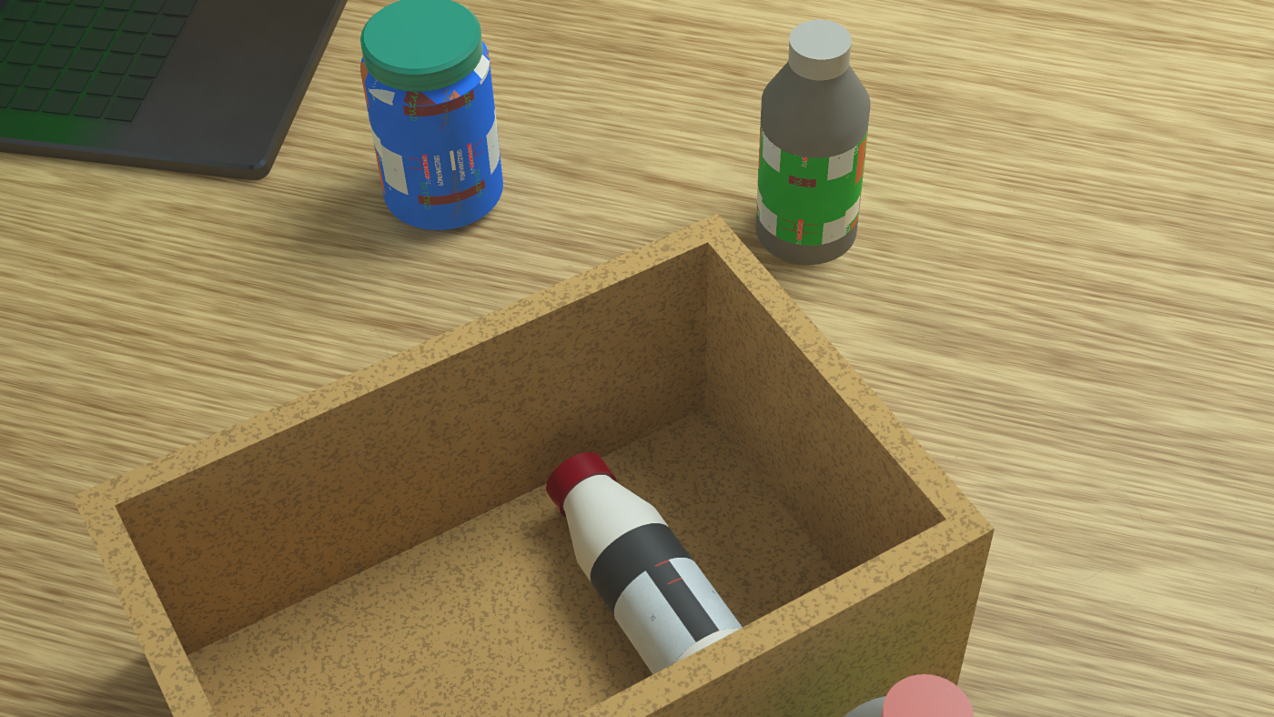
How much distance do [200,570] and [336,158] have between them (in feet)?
1.047

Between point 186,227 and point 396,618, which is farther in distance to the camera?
point 186,227

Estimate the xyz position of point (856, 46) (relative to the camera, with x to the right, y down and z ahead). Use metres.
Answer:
(0.131, -0.186, 1.034)

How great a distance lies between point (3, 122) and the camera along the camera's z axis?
3.244 feet

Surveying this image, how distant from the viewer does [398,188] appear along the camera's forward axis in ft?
3.015

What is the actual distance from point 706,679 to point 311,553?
224mm

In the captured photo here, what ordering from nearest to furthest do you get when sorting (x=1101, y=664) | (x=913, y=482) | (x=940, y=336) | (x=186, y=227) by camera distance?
(x=913, y=482) < (x=1101, y=664) < (x=940, y=336) < (x=186, y=227)

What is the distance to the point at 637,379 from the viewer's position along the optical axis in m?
0.809

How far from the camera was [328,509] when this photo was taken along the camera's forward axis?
0.752 meters

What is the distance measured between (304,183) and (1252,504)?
1.728 ft

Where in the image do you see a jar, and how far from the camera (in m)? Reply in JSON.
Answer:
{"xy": [431, 113], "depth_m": 0.871}

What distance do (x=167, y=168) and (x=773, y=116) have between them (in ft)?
1.150

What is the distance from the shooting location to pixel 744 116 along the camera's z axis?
0.996 metres

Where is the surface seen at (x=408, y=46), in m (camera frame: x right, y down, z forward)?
(-0.114, -0.156, 0.865)

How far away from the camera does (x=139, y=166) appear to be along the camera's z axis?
976 mm

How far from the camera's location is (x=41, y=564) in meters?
0.807

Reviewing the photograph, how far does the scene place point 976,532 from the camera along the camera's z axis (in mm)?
663
